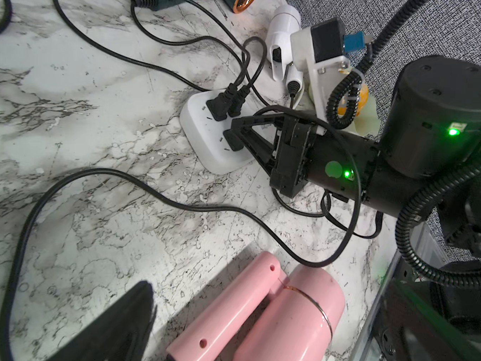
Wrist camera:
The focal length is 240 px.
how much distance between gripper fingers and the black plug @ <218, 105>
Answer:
Approximately 20.9 centimetres
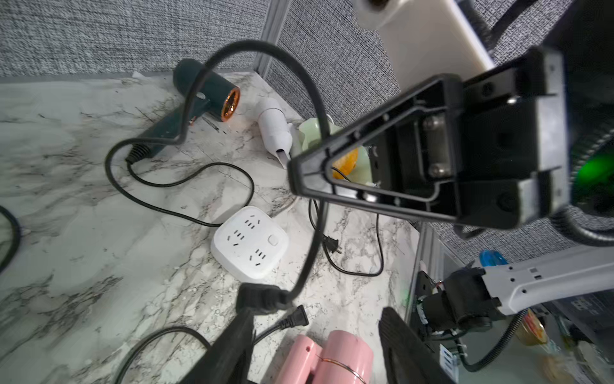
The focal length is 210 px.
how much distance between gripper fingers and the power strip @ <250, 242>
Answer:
Approximately 24.2 centimetres
